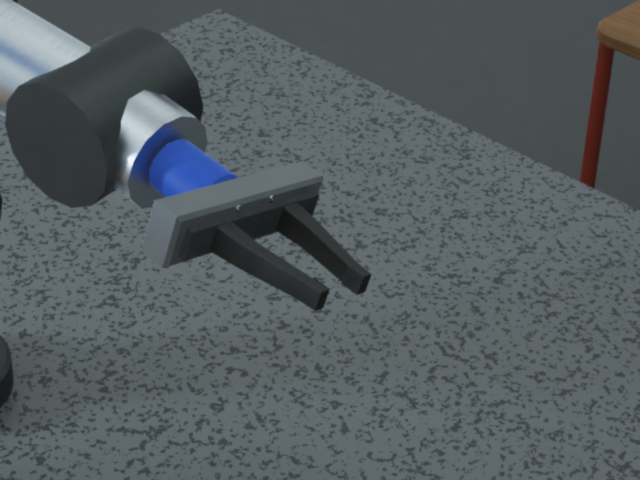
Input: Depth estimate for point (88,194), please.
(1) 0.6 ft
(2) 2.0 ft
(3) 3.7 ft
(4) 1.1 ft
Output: 3
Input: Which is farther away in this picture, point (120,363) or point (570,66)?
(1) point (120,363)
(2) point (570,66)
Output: 2
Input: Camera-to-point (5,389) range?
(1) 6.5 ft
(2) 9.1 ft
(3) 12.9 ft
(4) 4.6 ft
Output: 4
